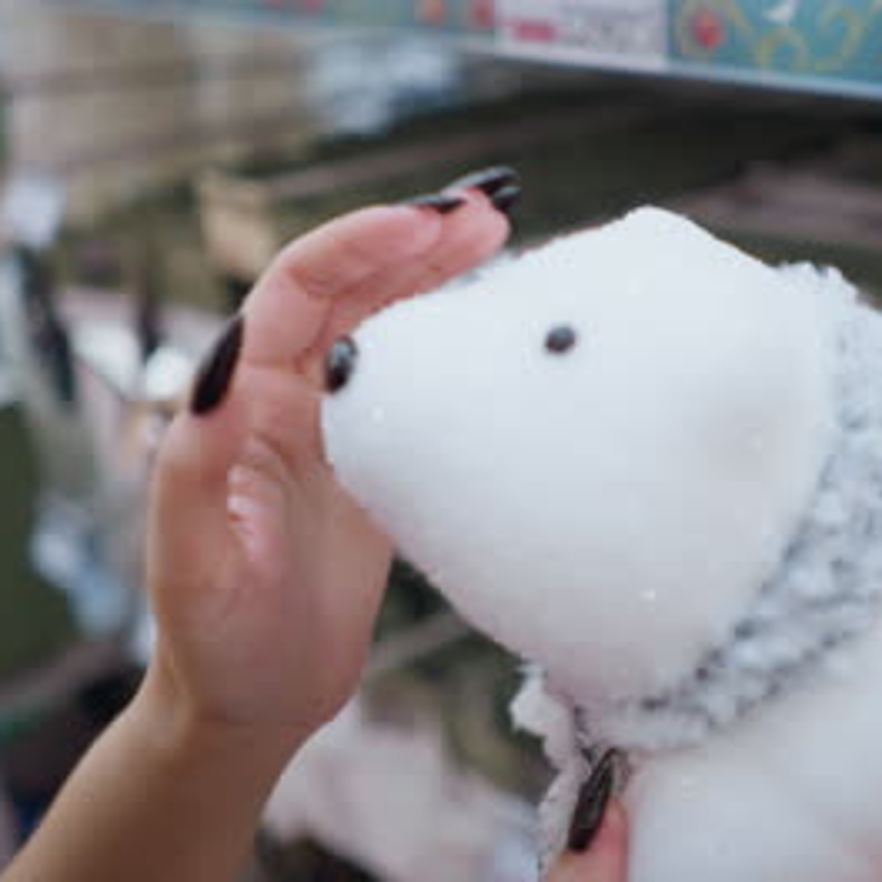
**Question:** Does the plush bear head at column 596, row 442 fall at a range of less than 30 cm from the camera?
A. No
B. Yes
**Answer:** A

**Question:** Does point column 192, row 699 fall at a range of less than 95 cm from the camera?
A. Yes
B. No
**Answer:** A

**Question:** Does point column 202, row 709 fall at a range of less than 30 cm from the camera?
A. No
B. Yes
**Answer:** A

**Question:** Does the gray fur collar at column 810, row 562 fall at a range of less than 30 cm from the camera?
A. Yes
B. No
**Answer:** B

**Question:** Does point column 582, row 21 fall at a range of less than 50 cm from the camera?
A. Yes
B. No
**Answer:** B

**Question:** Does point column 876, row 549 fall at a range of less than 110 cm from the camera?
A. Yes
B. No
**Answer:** A

